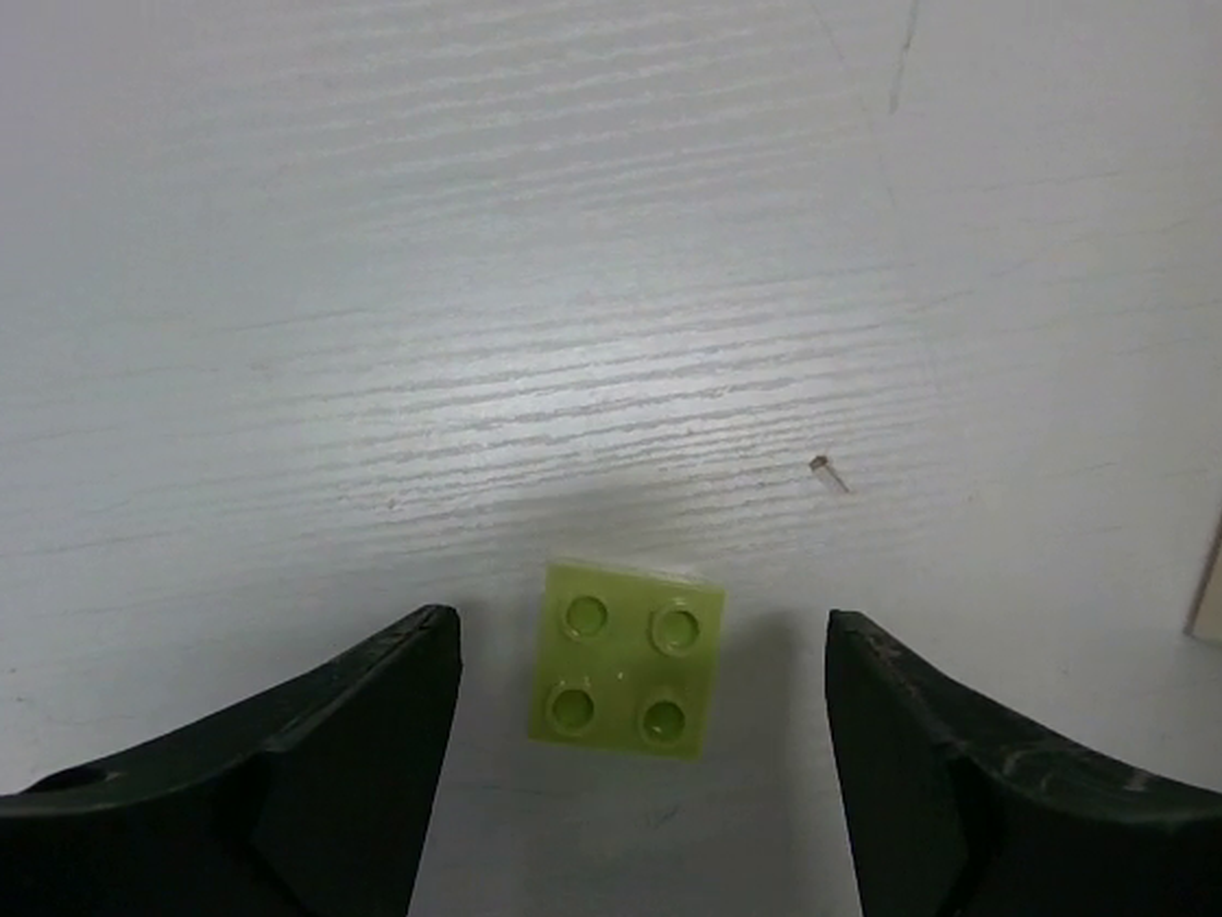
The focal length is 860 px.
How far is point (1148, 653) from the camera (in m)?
0.179
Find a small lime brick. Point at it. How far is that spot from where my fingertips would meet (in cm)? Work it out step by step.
Where the fingertips would meet: at (638, 629), depth ≈ 14.9 cm
Small lime brick: at (629, 642), depth ≈ 14.9 cm
Forward = object depth − fingertip depth = 14.9 − 14.9 = 0.0 cm
Right of the fingertips ≈ -0.1 cm
Down from the fingertips ≈ 0.2 cm
Straight-line distance = √(forward² + right² + down²) = √(0.0² + (-0.1)² + 0.2²) = 0.2 cm
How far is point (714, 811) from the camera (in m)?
0.171
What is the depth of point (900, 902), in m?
0.099
